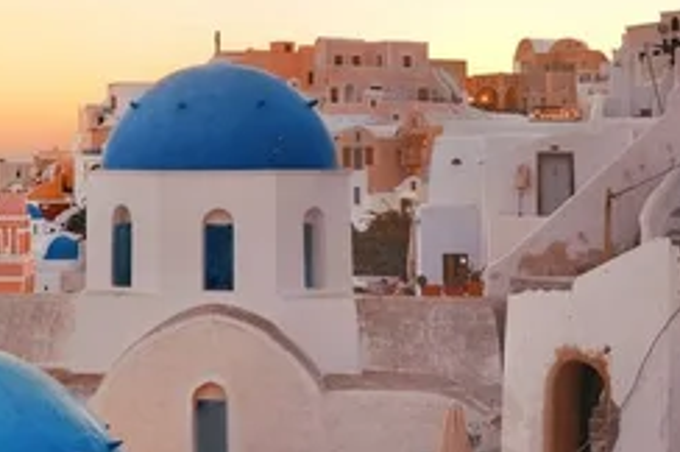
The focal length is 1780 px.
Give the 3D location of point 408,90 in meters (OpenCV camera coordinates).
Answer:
(2.68, -5.27, 69.82)

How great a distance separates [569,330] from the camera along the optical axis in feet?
39.6

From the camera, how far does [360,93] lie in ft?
225

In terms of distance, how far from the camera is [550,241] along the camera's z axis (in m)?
21.9

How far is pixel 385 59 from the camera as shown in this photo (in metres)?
70.4

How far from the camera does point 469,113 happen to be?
57.4 meters

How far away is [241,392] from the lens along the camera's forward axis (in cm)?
1800

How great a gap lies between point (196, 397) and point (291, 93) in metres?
3.60

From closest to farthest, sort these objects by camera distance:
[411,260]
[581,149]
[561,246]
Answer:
[561,246]
[581,149]
[411,260]

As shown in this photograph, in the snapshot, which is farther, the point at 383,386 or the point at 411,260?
the point at 411,260

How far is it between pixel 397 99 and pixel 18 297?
4872cm

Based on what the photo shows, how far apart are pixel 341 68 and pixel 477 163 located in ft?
107

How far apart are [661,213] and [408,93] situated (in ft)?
164

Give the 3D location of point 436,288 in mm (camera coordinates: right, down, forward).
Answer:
(1609, 1049, 29798)

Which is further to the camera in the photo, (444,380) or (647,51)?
(647,51)

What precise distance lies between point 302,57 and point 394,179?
1684 cm

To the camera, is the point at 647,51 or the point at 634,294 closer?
the point at 634,294

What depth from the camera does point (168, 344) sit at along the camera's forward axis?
17.9m

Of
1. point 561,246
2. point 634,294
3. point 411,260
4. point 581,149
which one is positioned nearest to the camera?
point 634,294

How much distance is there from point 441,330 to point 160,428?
11.5ft

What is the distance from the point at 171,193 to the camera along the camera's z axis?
18804 millimetres

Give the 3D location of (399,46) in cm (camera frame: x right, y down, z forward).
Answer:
(239, -713, 7107)

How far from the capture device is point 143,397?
17896 mm
